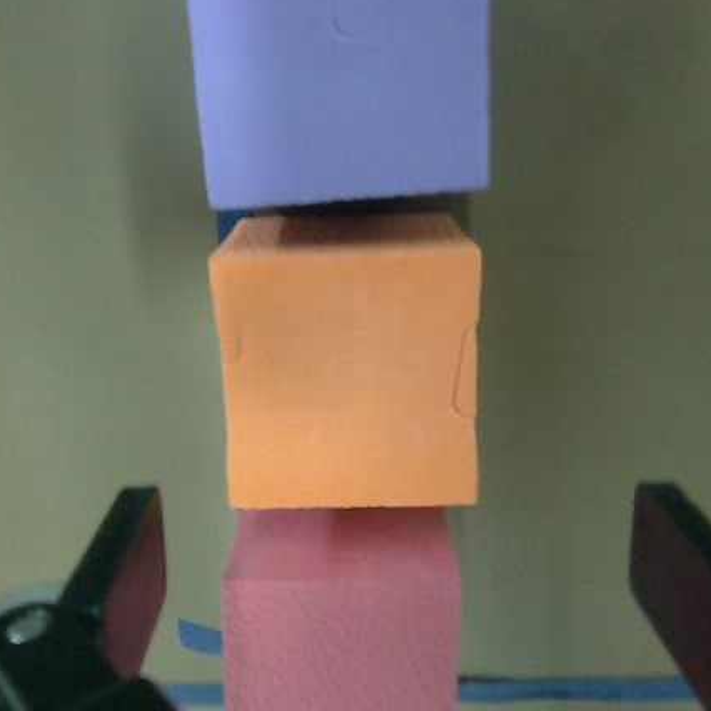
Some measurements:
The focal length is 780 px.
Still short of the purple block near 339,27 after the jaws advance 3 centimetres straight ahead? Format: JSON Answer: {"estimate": false}
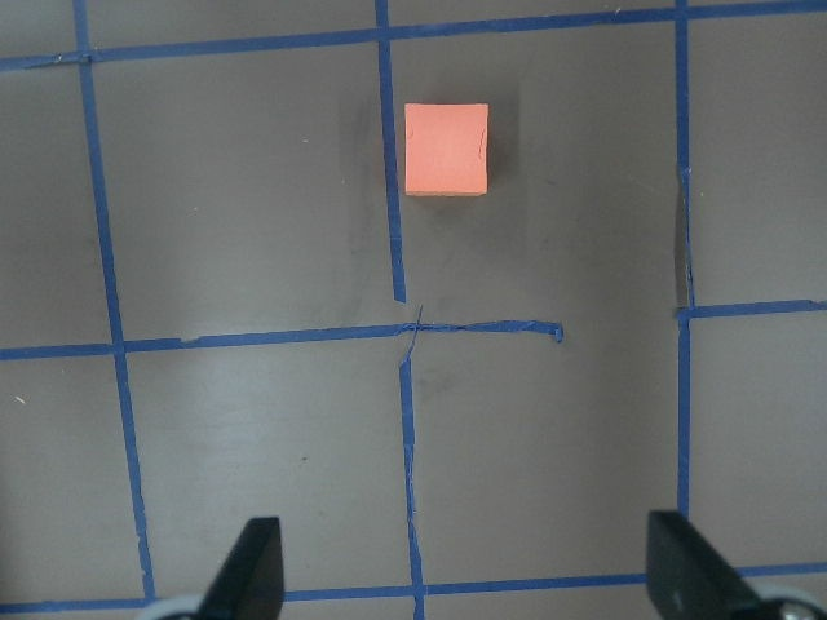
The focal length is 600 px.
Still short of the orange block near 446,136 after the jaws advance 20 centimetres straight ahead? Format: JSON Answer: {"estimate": true}
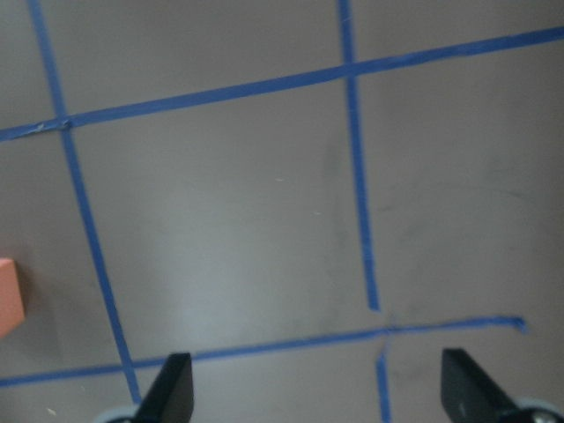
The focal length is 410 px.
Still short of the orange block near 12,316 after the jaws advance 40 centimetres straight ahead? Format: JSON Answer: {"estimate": false}
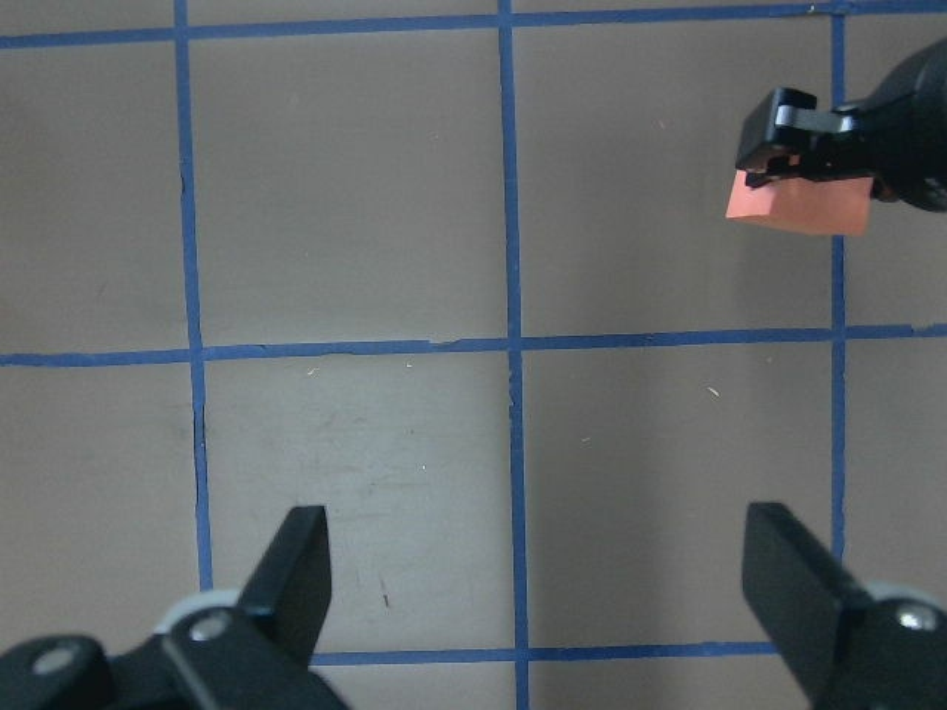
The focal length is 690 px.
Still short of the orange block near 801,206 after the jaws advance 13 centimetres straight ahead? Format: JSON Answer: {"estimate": true}
